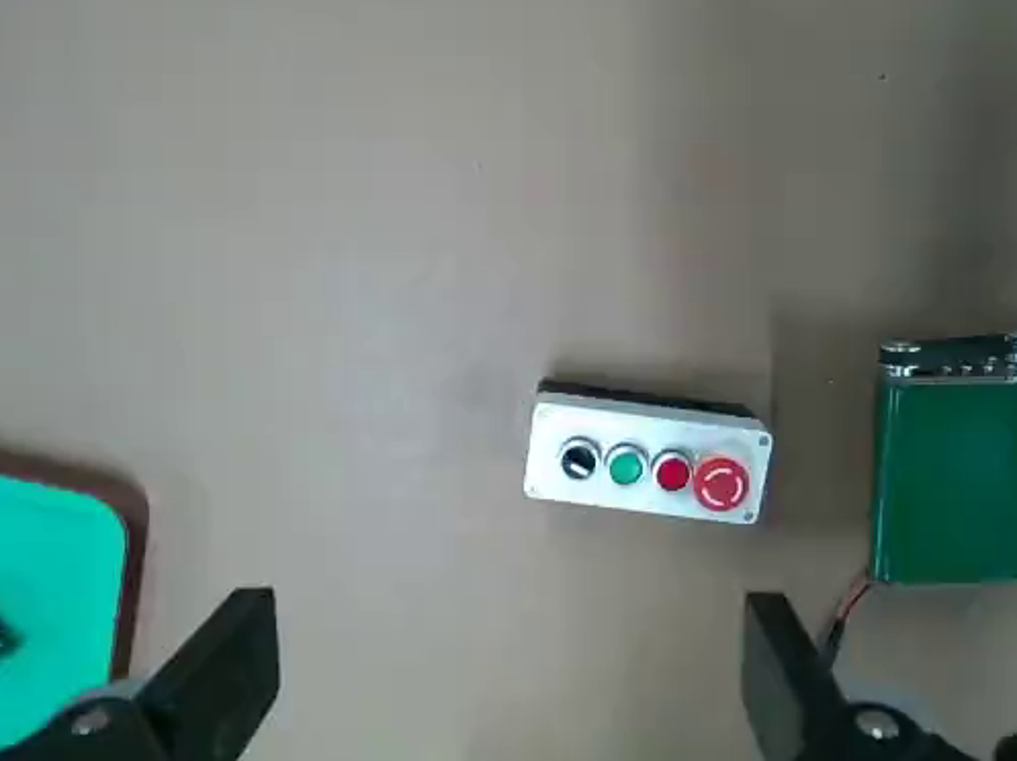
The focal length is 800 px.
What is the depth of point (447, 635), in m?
0.67
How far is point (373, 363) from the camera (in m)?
0.62
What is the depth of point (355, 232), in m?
0.60
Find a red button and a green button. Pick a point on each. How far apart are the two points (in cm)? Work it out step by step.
Red button: at (721, 477), depth: about 54.5 cm
Green button: at (625, 467), depth: about 55.5 cm
Offset in the image plane: about 6.5 cm
Depth offset = 55.5 - 54.5 = 1.0 cm
Distance = sqrt(offset in the image plane^2 + depth offset^2) = sqrt(6.5^2 + 1.0^2) = 6.6 cm
